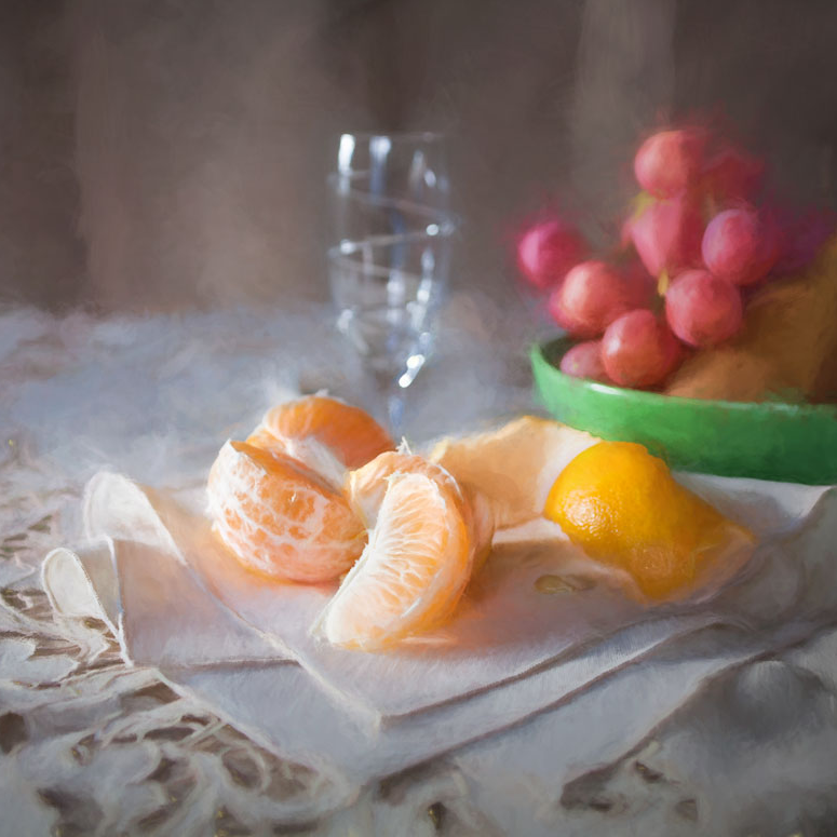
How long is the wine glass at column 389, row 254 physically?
Roughly 0.136m
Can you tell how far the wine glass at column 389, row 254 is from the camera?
Roughly 0.527m
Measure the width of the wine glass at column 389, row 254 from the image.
Roughly 0.056m
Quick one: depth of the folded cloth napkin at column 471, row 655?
Roughly 0.301m
